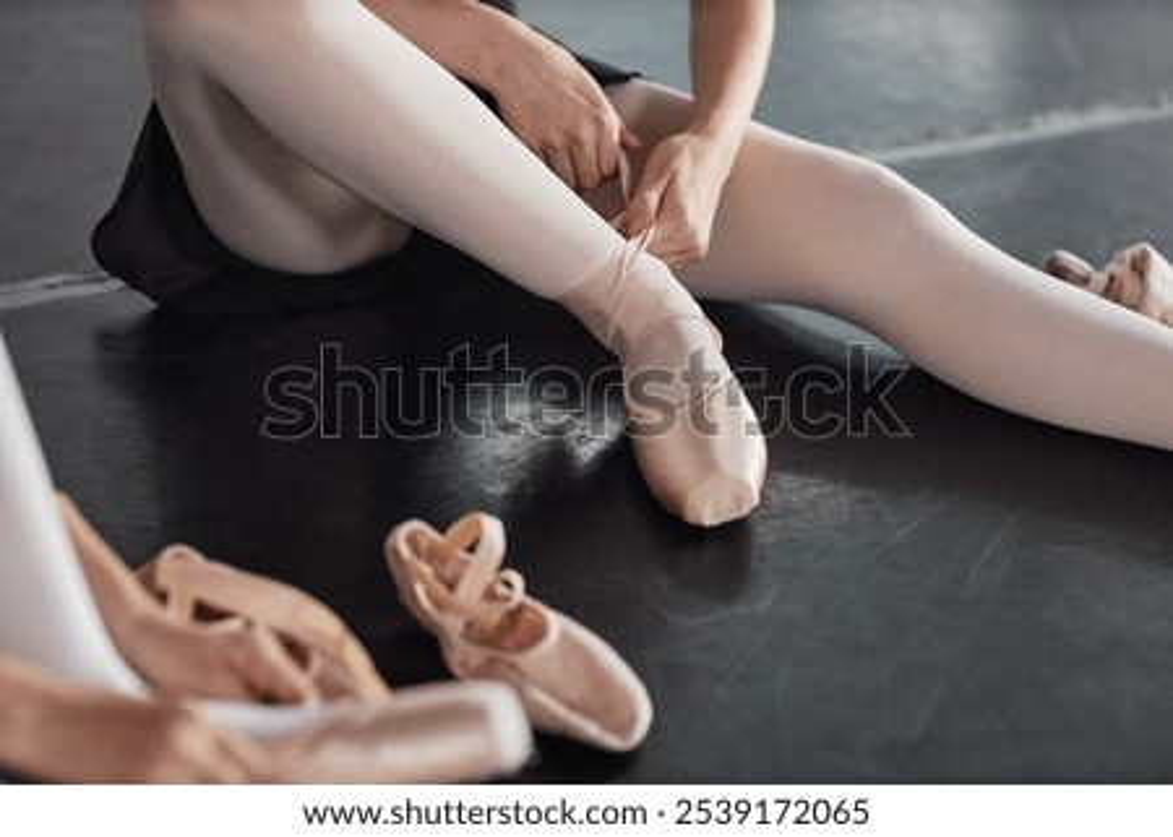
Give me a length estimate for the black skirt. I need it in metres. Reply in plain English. around 0.46 metres
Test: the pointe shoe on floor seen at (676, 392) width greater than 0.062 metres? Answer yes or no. Yes
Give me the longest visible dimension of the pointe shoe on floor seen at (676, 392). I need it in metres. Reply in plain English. Estimated 0.22 metres.
